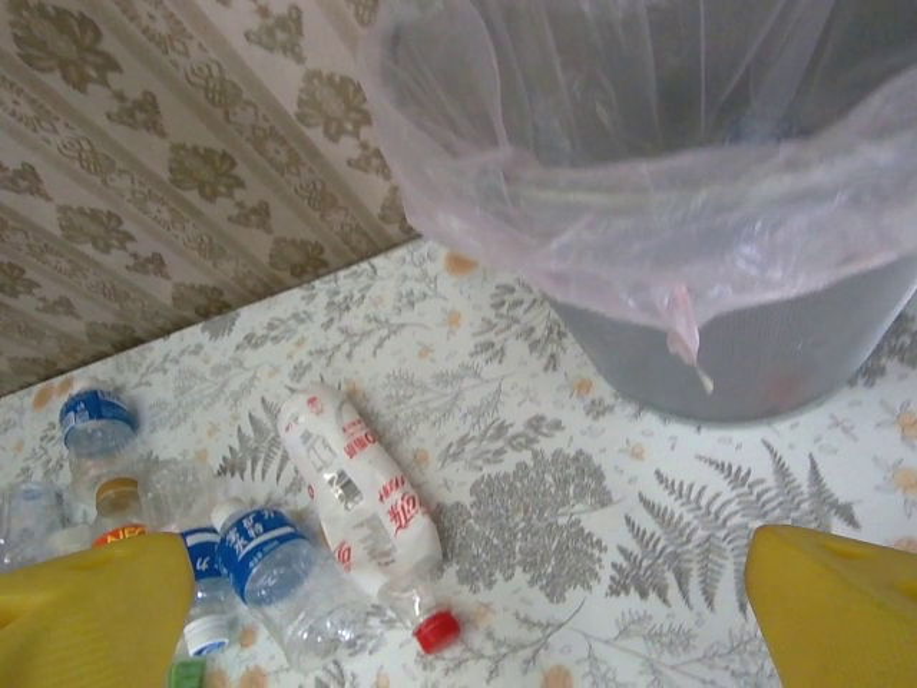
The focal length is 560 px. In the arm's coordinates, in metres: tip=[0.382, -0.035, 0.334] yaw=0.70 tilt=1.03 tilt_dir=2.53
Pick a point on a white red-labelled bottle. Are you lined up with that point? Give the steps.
White red-labelled bottle: at (358, 488)
Where the gripper would land if lowered vertically: (671, 640)
Gap right in the image ≈ -0.217 m
Gap up in the image ≈ 0.117 m
Image right, in the arm's axes = (cos(yaw), sin(yaw)) = (cos(0.70), sin(0.70)) = (0.765, 0.644)
Image up, in the arm's axes = (-sin(yaw), cos(yaw)) = (-0.644, 0.765)
Move = gap right × image right + gap up × image up = -0.217 × (0.765, 0.644) + 0.117 × (-0.644, 0.765) = (-0.241, -0.050) m
New position = tip + move = (0.382, -0.035) + (-0.241, -0.050) = (0.141, -0.085) m
Distance to move = √((-0.241)² + (-0.050)²) = 0.246 m
Lined up (within 0.02 m)? 0.246 ≥ 0.02, so no
